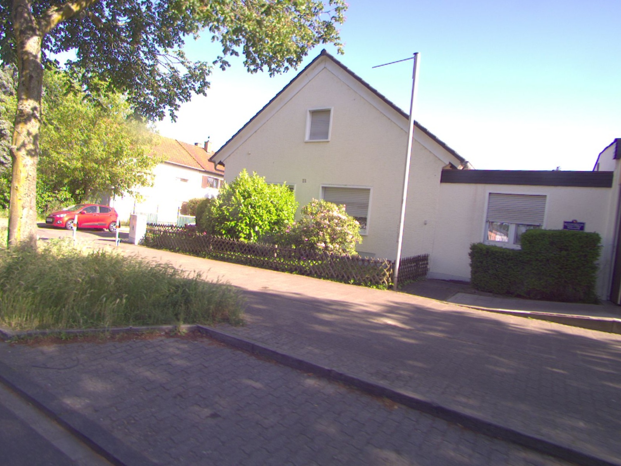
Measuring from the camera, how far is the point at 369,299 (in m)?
7.66

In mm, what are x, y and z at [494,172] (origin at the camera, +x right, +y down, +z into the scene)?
(4976, -1567, 10411)

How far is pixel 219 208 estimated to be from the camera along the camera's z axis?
39.3 ft

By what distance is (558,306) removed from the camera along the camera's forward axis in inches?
315

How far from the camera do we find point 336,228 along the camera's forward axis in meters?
10.5

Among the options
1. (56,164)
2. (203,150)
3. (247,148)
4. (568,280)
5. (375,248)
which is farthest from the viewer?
(203,150)

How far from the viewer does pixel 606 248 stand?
9.05m

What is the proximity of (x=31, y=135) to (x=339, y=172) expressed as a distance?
849 cm

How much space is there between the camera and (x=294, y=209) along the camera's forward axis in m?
13.0

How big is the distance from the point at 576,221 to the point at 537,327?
4.31m

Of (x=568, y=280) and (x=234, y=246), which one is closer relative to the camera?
(x=568, y=280)

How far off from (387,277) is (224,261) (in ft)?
16.7

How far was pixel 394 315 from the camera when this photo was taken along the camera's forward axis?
21.7 feet

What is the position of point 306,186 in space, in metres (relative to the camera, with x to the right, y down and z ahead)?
(-0.14, -1.56, 13.49)

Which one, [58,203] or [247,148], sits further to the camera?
[58,203]

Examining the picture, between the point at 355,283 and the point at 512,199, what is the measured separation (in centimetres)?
486

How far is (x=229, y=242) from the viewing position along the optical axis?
37.6 feet

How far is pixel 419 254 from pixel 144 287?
27.0 ft

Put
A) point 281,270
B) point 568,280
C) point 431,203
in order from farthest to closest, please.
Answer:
point 431,203, point 281,270, point 568,280

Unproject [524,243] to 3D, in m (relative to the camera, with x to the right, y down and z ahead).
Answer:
(4.76, 0.22, 8.56)

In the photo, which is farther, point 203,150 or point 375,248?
point 203,150

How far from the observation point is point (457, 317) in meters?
6.83

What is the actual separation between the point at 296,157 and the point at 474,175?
6.05 meters
